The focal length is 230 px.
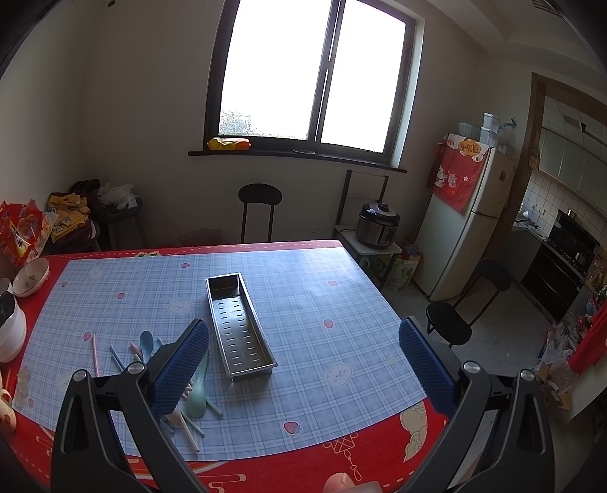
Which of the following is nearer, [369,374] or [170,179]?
[369,374]

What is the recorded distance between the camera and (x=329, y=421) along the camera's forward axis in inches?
13.51

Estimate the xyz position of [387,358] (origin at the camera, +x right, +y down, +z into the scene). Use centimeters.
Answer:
(19.9, 24.6, 47.4)

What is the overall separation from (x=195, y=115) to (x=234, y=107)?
0.872ft

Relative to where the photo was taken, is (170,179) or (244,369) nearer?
(244,369)

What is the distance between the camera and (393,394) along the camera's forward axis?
0.395 metres

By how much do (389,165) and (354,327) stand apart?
1.595 metres

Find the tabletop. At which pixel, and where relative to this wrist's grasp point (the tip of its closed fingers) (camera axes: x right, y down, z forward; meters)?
[342, 288], offset (0.116, 0.070, 0.541)

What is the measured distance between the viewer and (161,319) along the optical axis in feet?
1.544

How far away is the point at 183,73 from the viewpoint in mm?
887

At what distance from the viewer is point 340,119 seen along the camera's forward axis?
4.794ft

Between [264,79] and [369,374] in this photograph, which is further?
[264,79]

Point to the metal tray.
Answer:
[239,326]

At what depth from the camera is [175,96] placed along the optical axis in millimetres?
947

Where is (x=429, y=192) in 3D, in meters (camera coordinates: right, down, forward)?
(1.180, -0.557, 1.879)

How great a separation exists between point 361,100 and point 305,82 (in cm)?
45.5

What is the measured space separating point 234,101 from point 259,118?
201 mm

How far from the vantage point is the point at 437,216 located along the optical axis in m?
1.672

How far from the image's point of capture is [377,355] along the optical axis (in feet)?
1.580
